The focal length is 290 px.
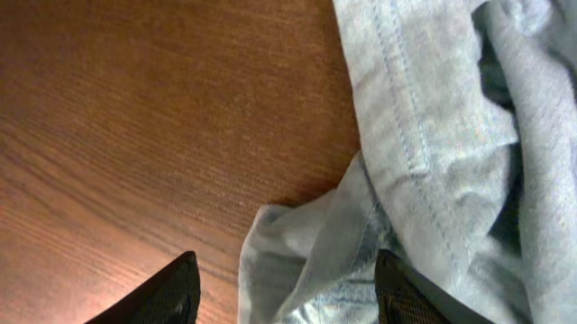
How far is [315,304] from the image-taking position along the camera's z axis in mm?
110

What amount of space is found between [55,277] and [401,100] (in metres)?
0.179

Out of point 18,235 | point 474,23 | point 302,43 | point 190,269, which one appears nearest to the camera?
point 190,269

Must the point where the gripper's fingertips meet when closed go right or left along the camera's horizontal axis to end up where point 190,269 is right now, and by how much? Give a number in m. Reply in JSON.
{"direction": "left", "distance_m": 0.029}

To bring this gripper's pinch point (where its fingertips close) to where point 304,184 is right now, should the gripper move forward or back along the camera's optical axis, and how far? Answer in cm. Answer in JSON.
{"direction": "forward", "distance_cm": 2.9}

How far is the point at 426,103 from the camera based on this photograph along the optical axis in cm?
9.4

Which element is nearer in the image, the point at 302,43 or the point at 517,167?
the point at 517,167

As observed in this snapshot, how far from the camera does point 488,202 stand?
9.2 centimetres

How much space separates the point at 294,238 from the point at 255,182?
33 millimetres

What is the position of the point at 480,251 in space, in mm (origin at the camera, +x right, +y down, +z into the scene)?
(66, 31, 101)

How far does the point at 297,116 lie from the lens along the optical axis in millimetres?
128

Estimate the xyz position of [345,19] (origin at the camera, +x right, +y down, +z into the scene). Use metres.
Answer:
(0.022, -0.055, 0.112)

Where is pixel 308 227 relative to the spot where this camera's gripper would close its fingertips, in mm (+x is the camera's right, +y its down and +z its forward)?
(8, -10, 11)

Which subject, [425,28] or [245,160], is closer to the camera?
[425,28]

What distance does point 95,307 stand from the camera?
0.452 feet

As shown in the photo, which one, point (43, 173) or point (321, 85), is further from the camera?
point (43, 173)

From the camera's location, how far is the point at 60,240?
0.478 feet

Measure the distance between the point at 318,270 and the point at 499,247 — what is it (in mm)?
62

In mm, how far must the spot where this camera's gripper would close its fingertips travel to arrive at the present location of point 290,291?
17

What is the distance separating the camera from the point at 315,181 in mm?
123

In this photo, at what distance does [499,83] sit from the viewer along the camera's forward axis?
10.1 centimetres

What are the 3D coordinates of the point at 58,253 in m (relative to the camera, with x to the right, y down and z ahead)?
(-0.116, 0.046, 0.145)

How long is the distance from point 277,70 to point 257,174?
0.047 metres

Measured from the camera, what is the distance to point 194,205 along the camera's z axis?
13.3 cm

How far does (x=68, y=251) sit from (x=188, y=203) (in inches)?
2.76

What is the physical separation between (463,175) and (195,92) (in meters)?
0.117

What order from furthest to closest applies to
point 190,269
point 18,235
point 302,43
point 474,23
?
1. point 18,235
2. point 302,43
3. point 474,23
4. point 190,269
